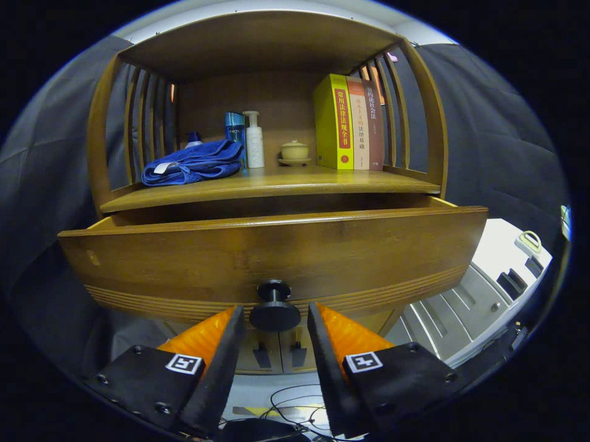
Operator: Depth estimate for the small lidded cup at (295, 151), please. In m, please.
Robot: about 0.53 m
Operator: the depth at the white pump bottle at (254, 140) in m?
Robot: about 0.54 m
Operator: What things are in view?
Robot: A wooden cabinet with an open drawer, a blue cloth, bottles, a small lidded pot, thick books and gripper fingers are in view.
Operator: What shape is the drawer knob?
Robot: Round
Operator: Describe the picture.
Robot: A gripper with black and orange fingers is in front of a wooden cabinet's partly open drawer, below a shelf of household items and books.
